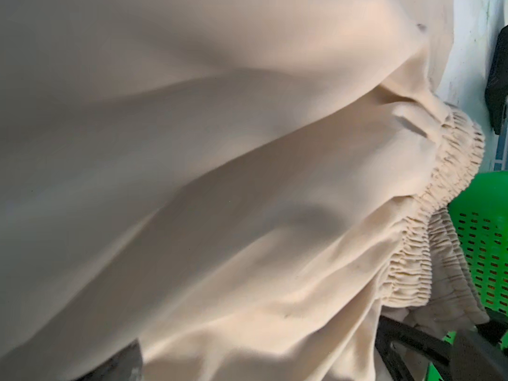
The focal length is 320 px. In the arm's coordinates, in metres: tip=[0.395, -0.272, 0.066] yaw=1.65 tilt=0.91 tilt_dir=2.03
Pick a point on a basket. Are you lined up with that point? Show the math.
Basket: pixel (503, 212)
Spot straight below the gripper: (200, 287)
Gap right in the image ~ 0.307 m
Gap up in the image ~ -0.036 m (measured in the arm's xy plane; from this camera angle, the point appears above the landing spot)
Image right, in the arm's axes = (cos(yaw), sin(yaw)) = (cos(1.65), sin(1.65)) = (-0.079, 0.997)
Image up, in the arm's axes = (-sin(yaw), cos(yaw)) = (-0.997, -0.079)
Move = gap right * image right + gap up * image up = 0.307 * (-0.079, 0.997) + (-0.036) * (-0.997, -0.079) = (0.012, 0.309) m
Target = tip + move = (0.395, -0.272) + (0.012, 0.309) = (0.407, 0.037) m
Distance to move = sqrt(0.012**2 + 0.309**2) = 0.309 m
Lined up (within 0.02 m)? 0.309 >= 0.02, so no
